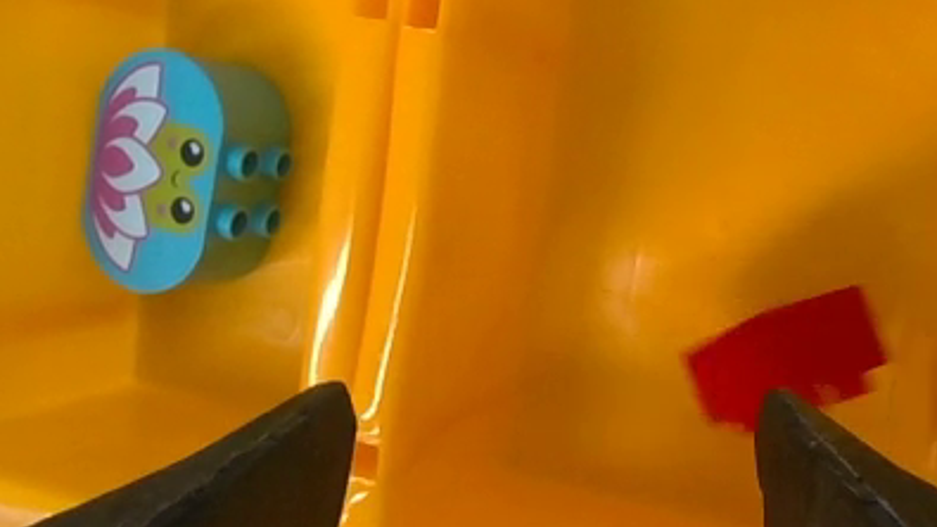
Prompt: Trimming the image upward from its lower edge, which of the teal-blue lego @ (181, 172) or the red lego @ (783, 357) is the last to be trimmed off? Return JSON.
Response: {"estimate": "the teal-blue lego"}

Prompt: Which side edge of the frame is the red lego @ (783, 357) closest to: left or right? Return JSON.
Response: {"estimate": "right"}

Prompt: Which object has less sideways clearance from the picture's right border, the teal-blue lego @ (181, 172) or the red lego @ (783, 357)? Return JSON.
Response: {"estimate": "the red lego"}

